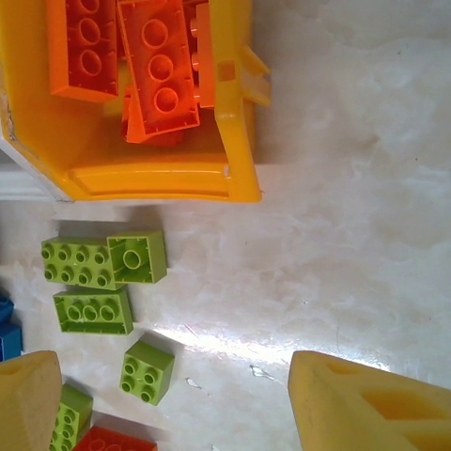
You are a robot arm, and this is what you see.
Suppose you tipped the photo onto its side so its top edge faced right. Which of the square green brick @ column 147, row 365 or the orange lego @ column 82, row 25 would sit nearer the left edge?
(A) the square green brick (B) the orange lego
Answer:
(A) the square green brick
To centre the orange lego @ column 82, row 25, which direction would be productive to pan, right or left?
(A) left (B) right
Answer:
(A) left
